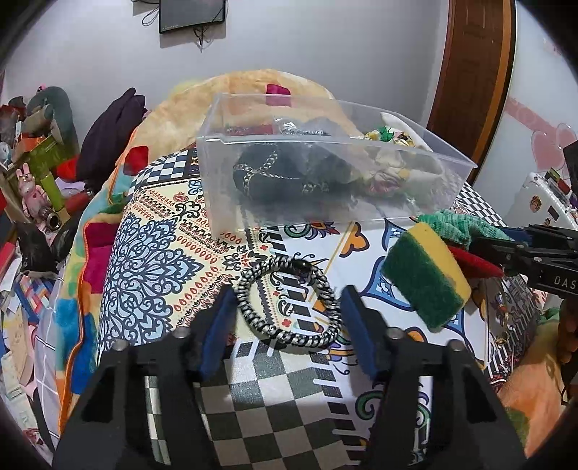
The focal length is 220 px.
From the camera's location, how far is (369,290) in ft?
0.454

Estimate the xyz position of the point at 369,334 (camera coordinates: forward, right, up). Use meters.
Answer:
(0.077, 0.031, -0.040)

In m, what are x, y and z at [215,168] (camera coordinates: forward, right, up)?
(0.118, -0.042, 0.037)

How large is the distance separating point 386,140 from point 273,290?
0.186 m

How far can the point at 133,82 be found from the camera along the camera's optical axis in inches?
35.51

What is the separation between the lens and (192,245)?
0.497 ft

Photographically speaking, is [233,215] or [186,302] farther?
[233,215]

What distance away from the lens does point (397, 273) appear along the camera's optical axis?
0.139m

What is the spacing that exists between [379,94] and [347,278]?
1958 millimetres

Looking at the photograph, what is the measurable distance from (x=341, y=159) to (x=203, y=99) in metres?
0.624

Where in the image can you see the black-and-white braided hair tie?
[289,300]

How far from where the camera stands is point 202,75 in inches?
42.33

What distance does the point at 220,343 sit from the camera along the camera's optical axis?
0.280 ft

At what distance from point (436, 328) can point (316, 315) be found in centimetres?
8.6

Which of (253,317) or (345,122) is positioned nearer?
(253,317)

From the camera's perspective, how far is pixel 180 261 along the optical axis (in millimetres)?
139

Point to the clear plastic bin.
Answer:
(336, 188)

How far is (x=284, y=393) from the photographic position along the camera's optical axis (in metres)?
0.089
